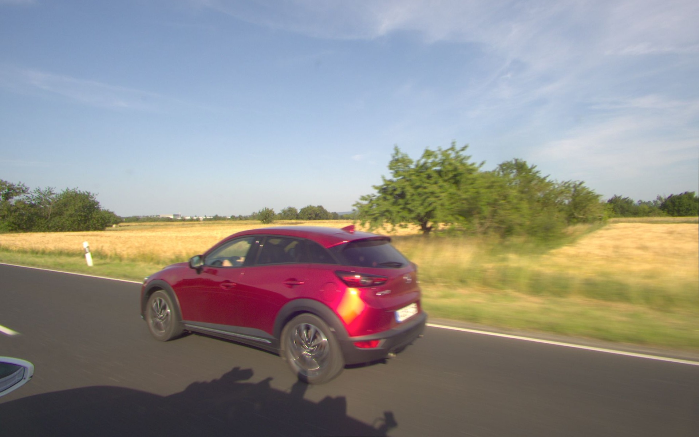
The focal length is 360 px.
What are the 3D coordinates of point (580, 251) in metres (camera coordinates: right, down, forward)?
(8.74, 0.96, 13.56)

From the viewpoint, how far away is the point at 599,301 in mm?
7505

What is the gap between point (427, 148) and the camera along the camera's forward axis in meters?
20.1

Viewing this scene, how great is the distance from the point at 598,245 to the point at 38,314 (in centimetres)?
1858

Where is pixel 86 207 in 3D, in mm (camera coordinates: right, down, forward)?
(-45988, -3077, 62442)

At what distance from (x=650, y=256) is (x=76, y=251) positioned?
27.4 m

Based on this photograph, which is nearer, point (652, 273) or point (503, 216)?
point (652, 273)

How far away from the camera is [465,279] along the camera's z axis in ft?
30.1

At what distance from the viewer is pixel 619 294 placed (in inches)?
294

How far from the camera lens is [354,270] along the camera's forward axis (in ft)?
10.9

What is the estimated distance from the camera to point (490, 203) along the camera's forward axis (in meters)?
15.6

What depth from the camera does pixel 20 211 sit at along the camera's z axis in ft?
177

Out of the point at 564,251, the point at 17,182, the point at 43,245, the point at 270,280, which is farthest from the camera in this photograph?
the point at 17,182

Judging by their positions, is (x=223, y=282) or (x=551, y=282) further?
(x=551, y=282)

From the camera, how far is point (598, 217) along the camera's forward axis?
43848mm

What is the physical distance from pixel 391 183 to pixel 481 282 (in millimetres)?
11157

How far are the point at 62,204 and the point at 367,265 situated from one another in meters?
74.9

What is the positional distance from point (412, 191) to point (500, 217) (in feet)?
14.7

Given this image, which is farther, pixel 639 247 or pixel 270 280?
pixel 639 247

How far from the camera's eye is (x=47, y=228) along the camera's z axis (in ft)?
189

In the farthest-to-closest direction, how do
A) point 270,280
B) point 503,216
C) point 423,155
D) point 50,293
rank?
point 423,155, point 503,216, point 50,293, point 270,280

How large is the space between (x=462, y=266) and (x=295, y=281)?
6.89m

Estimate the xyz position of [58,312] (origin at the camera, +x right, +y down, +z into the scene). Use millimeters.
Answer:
(-5267, 1511, 6457)
